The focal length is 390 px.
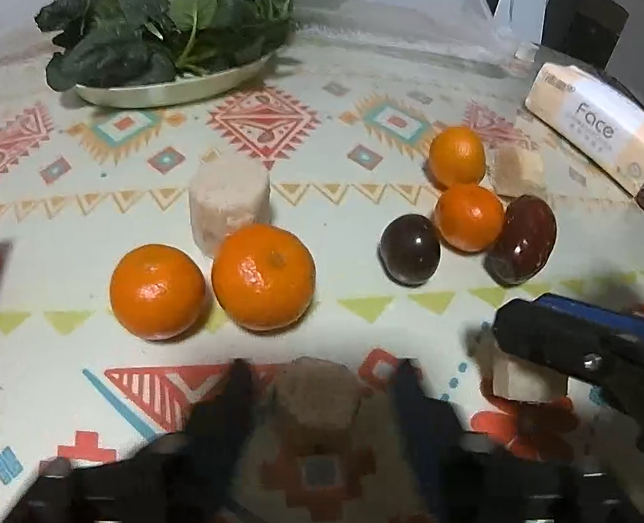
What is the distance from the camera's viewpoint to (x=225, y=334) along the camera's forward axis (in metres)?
0.137

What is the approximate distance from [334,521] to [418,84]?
1.053ft

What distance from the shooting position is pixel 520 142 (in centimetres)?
27.1

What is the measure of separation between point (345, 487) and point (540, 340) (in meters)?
0.076

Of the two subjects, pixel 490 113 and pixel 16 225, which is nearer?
pixel 16 225

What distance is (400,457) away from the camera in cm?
11.7

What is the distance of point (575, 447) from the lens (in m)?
0.122

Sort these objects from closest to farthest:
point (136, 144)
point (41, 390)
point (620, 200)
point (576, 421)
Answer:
point (41, 390) → point (576, 421) → point (136, 144) → point (620, 200)

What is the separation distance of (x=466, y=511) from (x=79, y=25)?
0.354 meters

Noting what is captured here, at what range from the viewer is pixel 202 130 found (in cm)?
21.7

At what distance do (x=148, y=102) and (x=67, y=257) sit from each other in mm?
126

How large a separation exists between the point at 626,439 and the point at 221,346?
185 mm

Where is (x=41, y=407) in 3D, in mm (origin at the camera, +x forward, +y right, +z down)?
(105, -101, 52)

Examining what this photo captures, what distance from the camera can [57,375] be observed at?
114 mm

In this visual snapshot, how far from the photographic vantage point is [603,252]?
203 millimetres

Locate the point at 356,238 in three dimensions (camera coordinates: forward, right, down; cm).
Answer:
(17.7, 1.6, -1.0)

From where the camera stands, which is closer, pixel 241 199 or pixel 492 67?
pixel 241 199

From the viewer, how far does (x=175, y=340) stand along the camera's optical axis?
0.435 ft

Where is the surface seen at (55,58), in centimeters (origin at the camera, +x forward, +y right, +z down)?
(21.1, -20.0, -15.3)

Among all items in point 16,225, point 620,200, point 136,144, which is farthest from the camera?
point 620,200

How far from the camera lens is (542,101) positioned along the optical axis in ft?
0.965

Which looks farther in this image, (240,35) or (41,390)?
(240,35)

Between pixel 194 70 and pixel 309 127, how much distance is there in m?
0.095
